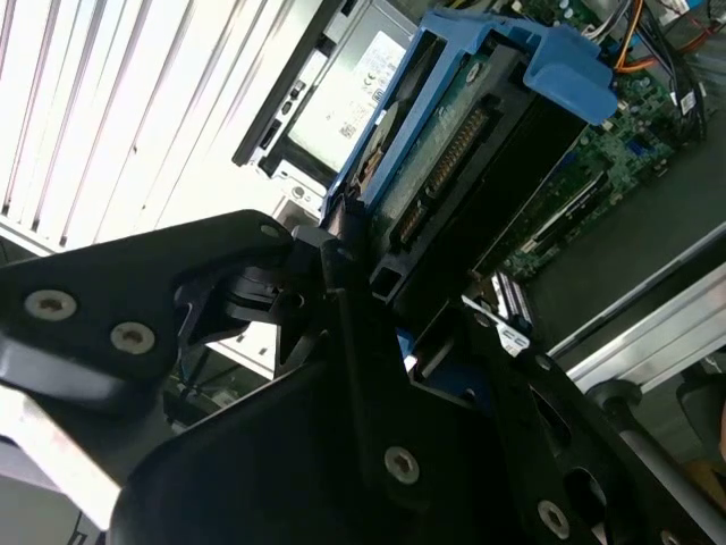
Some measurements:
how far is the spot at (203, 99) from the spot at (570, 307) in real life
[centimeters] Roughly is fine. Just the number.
45

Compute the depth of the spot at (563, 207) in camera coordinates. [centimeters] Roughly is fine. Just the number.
43

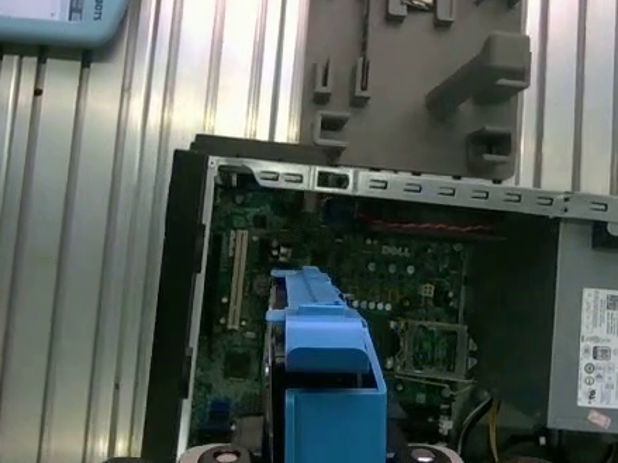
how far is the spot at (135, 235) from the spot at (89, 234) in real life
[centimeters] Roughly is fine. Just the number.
4

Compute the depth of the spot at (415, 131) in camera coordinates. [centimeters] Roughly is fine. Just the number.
53

